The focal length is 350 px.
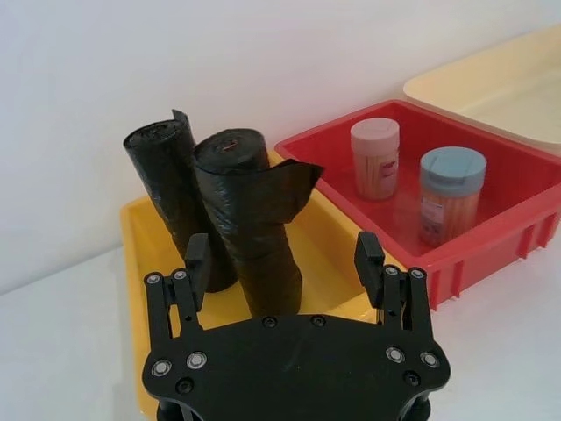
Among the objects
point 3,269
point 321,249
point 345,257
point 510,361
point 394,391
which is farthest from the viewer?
point 3,269

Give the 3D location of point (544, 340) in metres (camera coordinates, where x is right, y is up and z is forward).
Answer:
(0.179, -0.092, 0.233)

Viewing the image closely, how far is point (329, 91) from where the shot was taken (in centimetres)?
45.0

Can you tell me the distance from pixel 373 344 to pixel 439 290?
167 millimetres

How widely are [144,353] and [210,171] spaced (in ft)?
0.397

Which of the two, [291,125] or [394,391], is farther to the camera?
[291,125]

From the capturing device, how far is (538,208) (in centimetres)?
24.2

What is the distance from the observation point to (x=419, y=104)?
1.340 feet

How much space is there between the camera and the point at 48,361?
12.08 inches

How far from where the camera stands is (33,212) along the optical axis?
14.82 inches

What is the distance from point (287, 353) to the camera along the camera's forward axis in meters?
0.105

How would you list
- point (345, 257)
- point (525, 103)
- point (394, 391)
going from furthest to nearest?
point (525, 103) > point (345, 257) > point (394, 391)

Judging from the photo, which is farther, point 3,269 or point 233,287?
point 3,269

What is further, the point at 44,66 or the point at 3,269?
the point at 3,269

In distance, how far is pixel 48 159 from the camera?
357mm

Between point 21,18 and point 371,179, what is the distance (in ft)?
1.174

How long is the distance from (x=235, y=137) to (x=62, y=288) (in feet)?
1.012

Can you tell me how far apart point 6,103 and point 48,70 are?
0.049 m

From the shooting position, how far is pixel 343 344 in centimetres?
10.9

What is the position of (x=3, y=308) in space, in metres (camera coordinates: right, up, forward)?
(-0.303, -0.112, 0.372)

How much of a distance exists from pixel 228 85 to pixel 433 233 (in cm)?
27.1

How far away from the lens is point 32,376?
297 millimetres

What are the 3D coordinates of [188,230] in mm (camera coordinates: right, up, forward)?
(-75, -20, 275)
